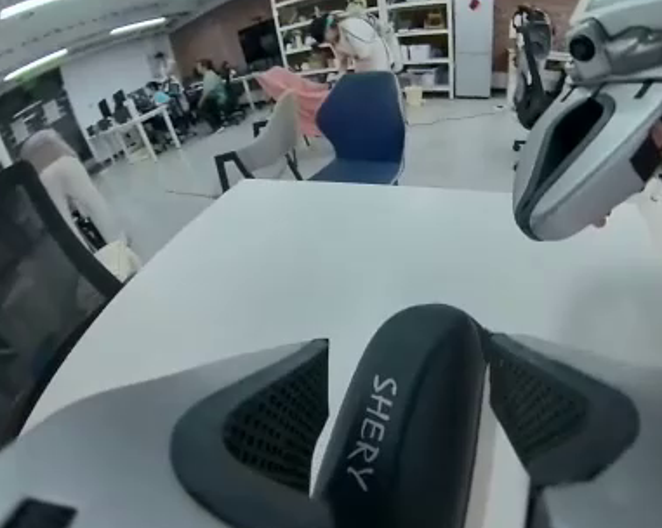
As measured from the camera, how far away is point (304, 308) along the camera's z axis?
0.806 feet

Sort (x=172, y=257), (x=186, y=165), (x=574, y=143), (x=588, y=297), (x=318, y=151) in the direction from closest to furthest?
(x=574, y=143) → (x=588, y=297) → (x=172, y=257) → (x=318, y=151) → (x=186, y=165)

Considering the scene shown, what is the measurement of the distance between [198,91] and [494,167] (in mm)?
5312

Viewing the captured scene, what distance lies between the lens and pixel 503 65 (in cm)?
257.0

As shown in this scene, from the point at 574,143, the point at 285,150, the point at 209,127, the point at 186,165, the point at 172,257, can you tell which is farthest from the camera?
the point at 209,127

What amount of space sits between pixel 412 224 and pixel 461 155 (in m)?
2.25

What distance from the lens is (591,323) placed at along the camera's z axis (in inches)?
5.70

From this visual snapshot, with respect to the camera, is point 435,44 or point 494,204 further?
point 435,44

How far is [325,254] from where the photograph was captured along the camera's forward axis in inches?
11.32

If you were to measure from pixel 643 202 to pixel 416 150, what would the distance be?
6.637 ft

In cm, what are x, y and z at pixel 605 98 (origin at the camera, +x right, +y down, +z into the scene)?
(13.8, -8.3, 6.9)

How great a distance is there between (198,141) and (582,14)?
505.6cm

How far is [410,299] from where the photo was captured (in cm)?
22.0

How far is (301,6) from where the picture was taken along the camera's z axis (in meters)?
3.24

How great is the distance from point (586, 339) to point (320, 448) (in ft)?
0.68

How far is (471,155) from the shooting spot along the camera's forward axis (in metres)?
1.98

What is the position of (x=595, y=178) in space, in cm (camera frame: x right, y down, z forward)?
(11.0, -3.3, 7.1)

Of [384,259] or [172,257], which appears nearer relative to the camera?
[384,259]

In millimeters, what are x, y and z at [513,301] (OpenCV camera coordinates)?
(146, 37, 185)

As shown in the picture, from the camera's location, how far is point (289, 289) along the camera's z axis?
267 mm

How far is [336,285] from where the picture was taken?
10.01 inches

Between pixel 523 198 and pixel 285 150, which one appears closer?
pixel 523 198

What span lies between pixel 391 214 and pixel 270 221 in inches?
6.33
